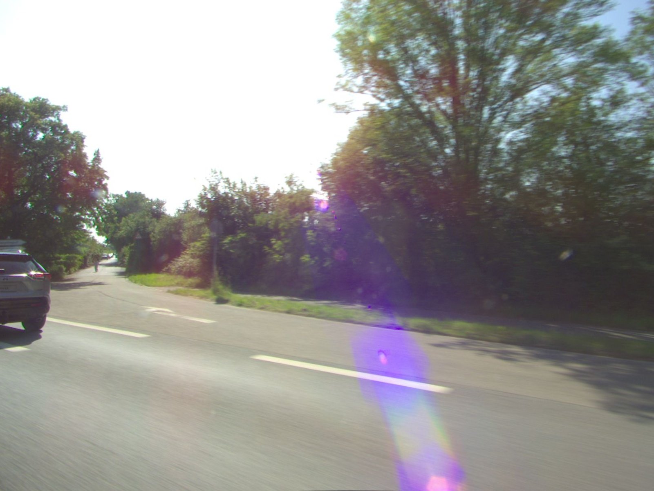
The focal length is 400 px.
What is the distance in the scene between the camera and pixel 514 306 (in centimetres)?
1225

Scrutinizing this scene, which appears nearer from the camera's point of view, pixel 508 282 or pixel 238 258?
pixel 508 282

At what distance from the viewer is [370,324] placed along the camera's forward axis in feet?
31.8

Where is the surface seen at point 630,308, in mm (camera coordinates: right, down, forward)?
(8177, 1628, 10402)

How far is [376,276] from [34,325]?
11.3 meters

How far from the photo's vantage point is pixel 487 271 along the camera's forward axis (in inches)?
557

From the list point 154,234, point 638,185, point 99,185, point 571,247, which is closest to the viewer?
point 571,247

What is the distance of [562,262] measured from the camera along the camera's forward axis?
11682 millimetres

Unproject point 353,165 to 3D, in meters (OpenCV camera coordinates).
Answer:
(1.11, -3.11, 16.38)

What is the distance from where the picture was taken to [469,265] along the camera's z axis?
13348mm

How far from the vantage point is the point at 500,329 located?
8.60 meters

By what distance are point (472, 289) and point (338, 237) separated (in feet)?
22.4

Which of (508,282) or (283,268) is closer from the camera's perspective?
(508,282)

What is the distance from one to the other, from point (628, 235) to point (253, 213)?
18.0 m

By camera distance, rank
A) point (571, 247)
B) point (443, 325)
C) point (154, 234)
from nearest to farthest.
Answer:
point (443, 325) < point (571, 247) < point (154, 234)

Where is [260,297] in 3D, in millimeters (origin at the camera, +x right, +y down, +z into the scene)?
(-2562, 1938, 15771)

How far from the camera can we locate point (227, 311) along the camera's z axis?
1200 cm

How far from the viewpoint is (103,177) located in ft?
99.9

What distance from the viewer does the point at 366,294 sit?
15.8 meters

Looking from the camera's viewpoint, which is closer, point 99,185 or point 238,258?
point 238,258

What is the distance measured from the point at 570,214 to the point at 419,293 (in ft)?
17.9

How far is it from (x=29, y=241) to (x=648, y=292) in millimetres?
31134

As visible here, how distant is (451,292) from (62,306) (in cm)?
1072
